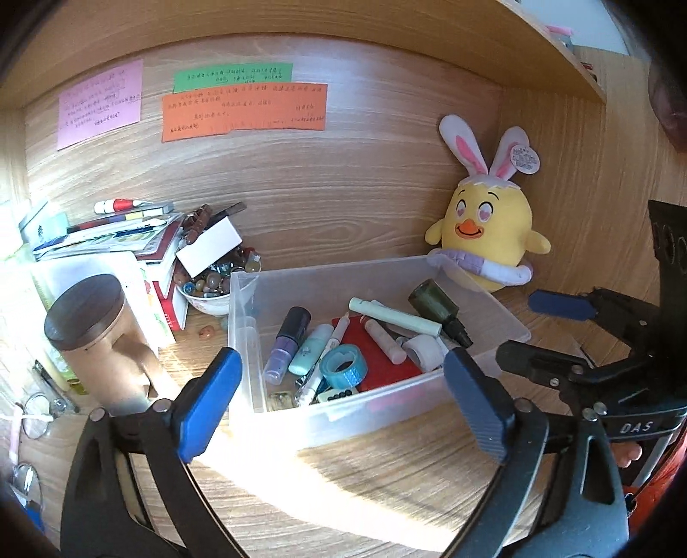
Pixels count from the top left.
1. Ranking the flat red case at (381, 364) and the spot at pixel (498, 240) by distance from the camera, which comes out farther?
spot at pixel (498, 240)
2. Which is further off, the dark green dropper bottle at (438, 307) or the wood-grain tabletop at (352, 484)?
dark green dropper bottle
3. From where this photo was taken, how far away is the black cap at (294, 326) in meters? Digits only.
0.265
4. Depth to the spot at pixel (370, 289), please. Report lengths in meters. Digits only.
0.313
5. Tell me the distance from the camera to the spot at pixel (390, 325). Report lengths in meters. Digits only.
0.292
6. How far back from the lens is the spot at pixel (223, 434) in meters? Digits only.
0.182
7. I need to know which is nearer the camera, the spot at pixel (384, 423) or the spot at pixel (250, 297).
spot at pixel (384, 423)
